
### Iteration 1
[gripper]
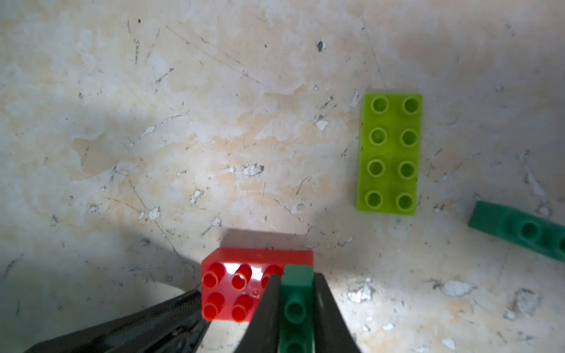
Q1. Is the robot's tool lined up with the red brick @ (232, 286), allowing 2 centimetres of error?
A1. No.

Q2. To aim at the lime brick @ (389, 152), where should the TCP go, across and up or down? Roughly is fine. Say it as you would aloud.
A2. Five centimetres to the right, five centimetres up.


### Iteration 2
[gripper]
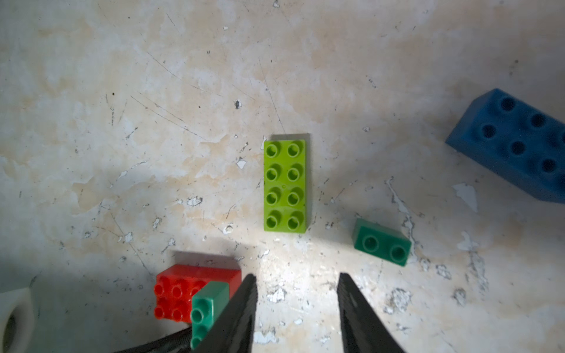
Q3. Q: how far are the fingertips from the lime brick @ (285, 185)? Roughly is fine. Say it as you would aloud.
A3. Six centimetres.

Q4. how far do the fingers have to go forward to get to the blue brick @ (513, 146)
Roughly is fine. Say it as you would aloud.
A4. Four centimetres.


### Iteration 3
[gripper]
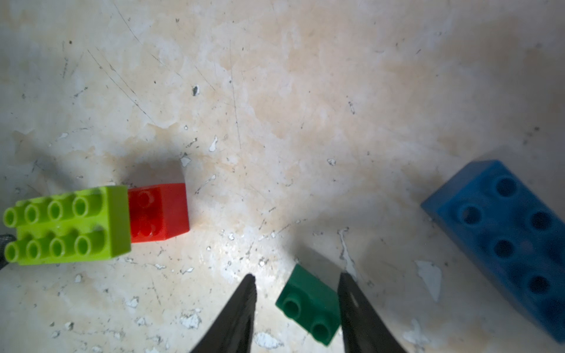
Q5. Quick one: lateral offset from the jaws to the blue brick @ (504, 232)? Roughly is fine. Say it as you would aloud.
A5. Nine centimetres to the right.

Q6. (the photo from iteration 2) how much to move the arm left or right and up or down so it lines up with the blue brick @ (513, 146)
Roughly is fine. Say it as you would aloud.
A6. Twelve centimetres to the right, five centimetres up.


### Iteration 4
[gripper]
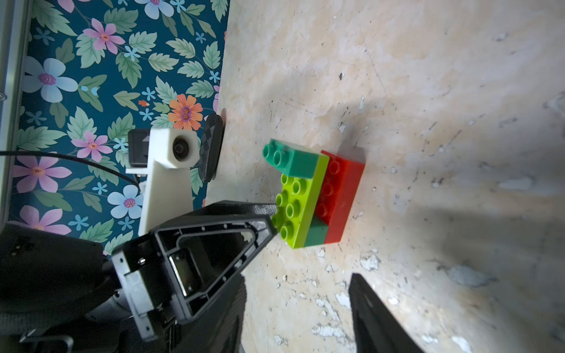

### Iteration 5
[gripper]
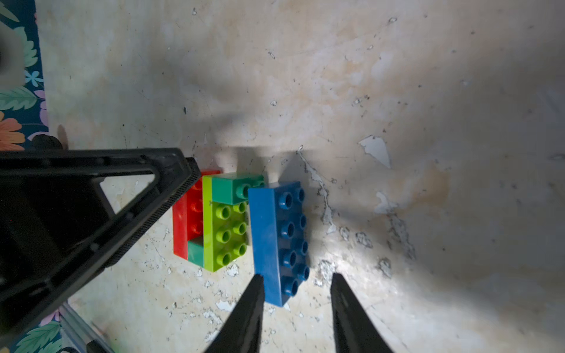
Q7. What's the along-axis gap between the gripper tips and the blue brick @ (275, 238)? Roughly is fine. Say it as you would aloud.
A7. Two centimetres.

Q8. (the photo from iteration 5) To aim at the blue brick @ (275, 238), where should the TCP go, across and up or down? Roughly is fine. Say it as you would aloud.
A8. One centimetre to the left, one centimetre up.

